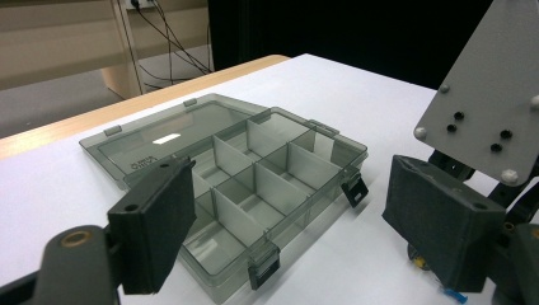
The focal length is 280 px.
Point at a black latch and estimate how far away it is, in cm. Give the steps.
Pixel: (265, 263)
Opposite edges: (249, 277), (278, 248)
Span in the image = √((278 - 249)² + (277 - 248)²) = 41 px
Physical span ≈ 2.7 cm
Distance from the camera = focal length · physical span / span in the image = 280 · 2.7 / 41 = 18.4 cm
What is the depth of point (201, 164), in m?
0.31
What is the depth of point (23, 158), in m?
0.32
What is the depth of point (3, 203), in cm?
25.9
